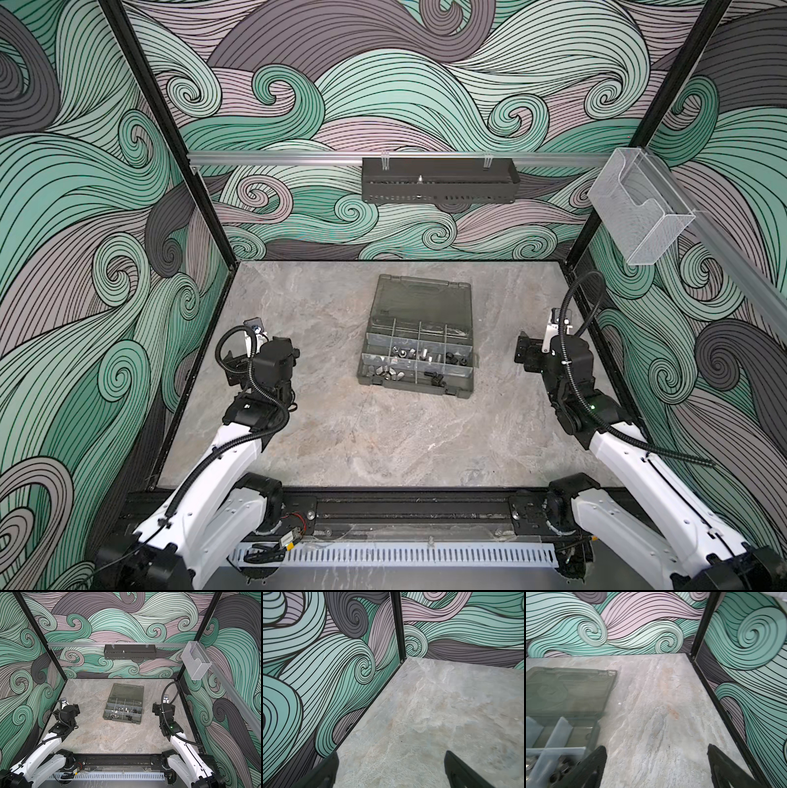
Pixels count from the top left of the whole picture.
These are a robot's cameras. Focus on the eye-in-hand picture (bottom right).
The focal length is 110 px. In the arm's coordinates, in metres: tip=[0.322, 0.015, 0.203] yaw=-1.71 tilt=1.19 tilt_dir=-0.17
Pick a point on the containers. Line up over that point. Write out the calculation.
Containers: pixel (546, 736)
Where the gripper would land: (646, 776)
Error right in the picture ≈ -0.251 m
Error up in the picture ≈ 0.075 m
Picture right, in the arm's axes = (cos(yaw), sin(yaw)) = (cos(-1.71), sin(-1.71)) = (-0.139, -0.990)
Picture up, in the arm's axes = (-sin(yaw), cos(yaw)) = (0.990, -0.139)
Move = error right × picture right + error up × picture up = -0.251 × (-0.139, -0.990) + 0.075 × (0.990, -0.139) = (0.109, 0.238) m
Target = tip + move = (0.322, 0.015) + (0.109, 0.238) = (0.431, 0.253) m
Length of the move = √(0.109² + 0.238²) = 0.262 m
Already lined up (within 0.02 m)? 0.262 ≥ 0.02, so no
